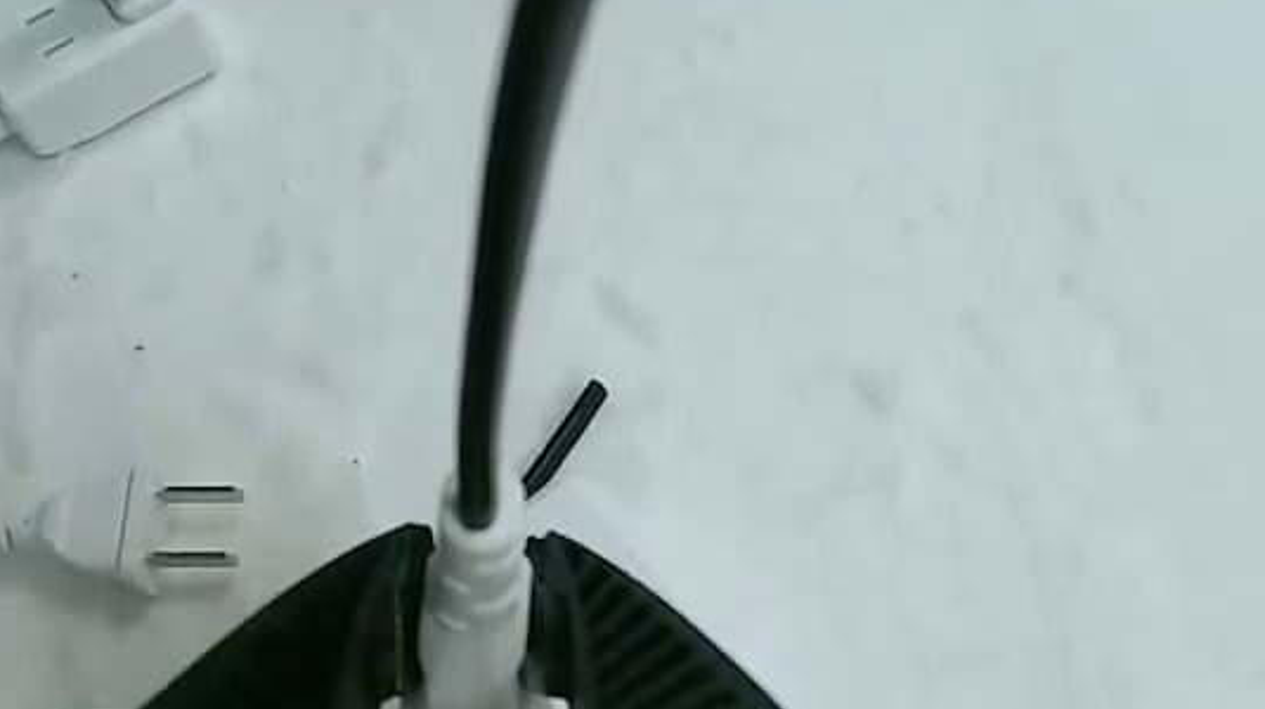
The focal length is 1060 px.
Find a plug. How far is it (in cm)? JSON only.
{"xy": [462, 674], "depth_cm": 12.8}
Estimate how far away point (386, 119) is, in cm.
23.9
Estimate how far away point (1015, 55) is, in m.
0.23
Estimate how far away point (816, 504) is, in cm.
19.0
